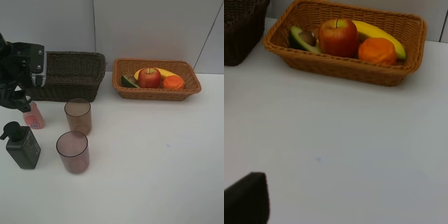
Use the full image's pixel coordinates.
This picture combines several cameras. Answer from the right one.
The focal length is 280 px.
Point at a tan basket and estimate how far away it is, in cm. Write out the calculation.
Position in the image: (349, 70)
Edge pixels: (270, 28), (422, 54)
Apparent size = √((422 − 270)² + (54 − 28)²) = 154 px
True size ≈ 29.4 cm
Depth = focal length × true size ÷ apparent size = 280 × 29.4 ÷ 154 = 53.5 cm
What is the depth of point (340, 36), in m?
0.526
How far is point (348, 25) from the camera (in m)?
0.535
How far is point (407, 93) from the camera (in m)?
0.552
